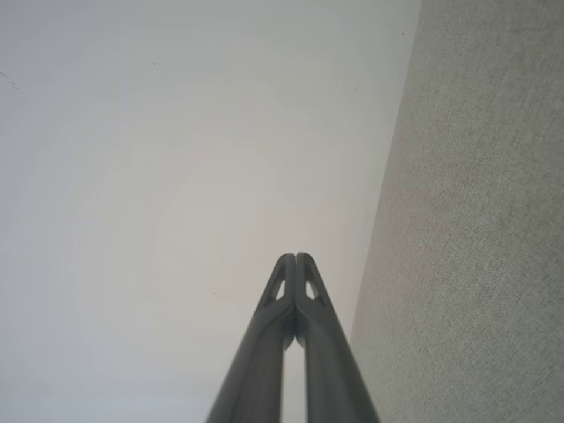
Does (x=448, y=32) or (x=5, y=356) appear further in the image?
(x=5, y=356)

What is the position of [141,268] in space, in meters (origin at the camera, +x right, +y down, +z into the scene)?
(-0.319, 0.130, 0.666)

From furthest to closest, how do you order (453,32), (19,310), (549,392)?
(19,310) → (453,32) → (549,392)

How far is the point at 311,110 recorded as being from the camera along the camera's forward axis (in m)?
0.533

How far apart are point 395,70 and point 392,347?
1.444 feet

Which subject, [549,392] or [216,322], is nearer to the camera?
[549,392]

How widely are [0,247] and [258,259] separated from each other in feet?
1.760

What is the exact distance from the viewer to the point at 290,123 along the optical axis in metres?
0.545

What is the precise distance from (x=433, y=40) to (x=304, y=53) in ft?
0.901

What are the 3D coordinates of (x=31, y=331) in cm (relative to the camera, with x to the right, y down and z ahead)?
(-61.0, 29.1, 70.2)

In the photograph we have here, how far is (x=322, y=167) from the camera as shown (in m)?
0.579

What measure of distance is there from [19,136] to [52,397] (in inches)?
28.98

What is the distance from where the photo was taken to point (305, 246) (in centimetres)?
65.7

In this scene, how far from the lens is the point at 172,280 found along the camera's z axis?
2.262ft

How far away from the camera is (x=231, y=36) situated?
1.553 ft

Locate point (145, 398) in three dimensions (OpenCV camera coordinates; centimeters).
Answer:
(-39.8, 54.5, 84.3)

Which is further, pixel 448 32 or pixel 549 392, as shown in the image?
pixel 448 32

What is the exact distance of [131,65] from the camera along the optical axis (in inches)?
19.07

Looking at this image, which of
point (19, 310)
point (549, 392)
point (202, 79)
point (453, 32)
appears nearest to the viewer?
point (549, 392)

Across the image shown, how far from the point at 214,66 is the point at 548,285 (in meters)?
0.521

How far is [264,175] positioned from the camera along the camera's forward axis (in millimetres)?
587

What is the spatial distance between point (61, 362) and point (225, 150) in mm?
719

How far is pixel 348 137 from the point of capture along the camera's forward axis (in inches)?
21.98
